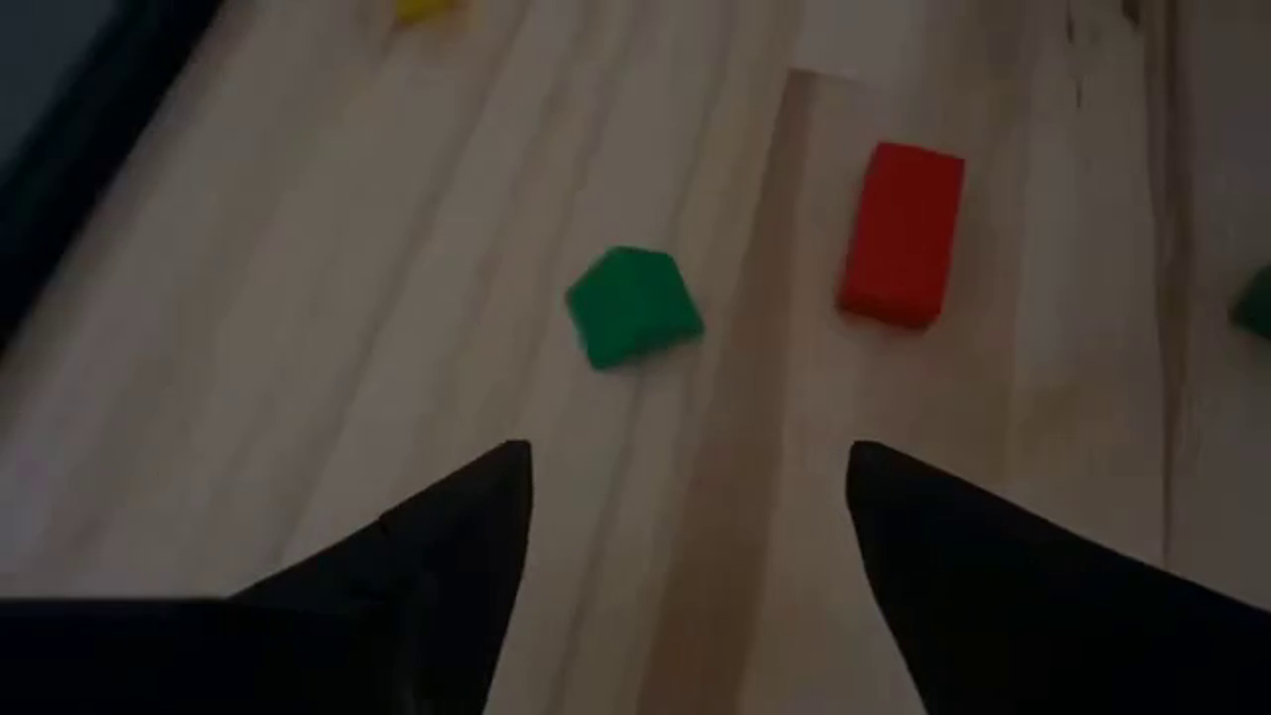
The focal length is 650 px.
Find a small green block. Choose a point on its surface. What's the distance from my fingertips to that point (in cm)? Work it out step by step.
Where the fingertips would meet: at (699, 475), depth ≈ 11.0 cm
Small green block: at (634, 304), depth ≈ 20.6 cm
Forward = object depth - fingertip depth = 20.6 - 11.0 = 9.6 cm
Right of the fingertips ≈ -1.2 cm
Down from the fingertips ≈ -3.8 cm
Total distance = √(forward² + right² + down²) = √(9.6² + (-1.2)² + (-3.8)²) = 10.4 cm
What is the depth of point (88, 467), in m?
0.212
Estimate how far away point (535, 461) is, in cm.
20.2
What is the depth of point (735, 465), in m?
0.197
